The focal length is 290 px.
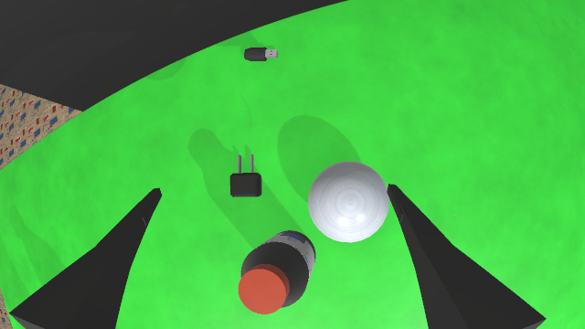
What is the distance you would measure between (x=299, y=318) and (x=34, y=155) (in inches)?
18.35

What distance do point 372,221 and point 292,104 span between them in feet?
0.461

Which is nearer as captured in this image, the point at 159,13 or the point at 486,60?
the point at 486,60

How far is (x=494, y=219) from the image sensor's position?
9.57 inches

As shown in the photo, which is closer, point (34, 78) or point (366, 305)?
point (366, 305)

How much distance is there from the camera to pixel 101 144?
320 millimetres

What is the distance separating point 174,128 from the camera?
30.4 centimetres

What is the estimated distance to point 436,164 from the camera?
25.8cm

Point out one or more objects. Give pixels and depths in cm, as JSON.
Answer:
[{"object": "ball", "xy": [348, 201], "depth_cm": 20.3}, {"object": "charger", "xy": [246, 182], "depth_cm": 26.8}, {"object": "bottle", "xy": [276, 272], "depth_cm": 16.8}, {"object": "plug", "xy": [260, 54], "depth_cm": 28.3}]

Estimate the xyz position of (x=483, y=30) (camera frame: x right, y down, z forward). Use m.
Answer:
(0.217, -0.152, 0.261)

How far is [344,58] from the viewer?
28.2 cm

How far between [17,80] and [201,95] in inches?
25.54

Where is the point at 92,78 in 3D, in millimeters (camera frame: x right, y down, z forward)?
(-548, -237, 651)

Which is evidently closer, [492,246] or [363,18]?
[492,246]

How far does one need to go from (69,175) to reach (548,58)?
2.121 feet

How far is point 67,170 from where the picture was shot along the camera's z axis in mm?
329

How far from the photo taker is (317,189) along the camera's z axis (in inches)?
8.68

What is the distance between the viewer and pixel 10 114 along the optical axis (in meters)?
1.595
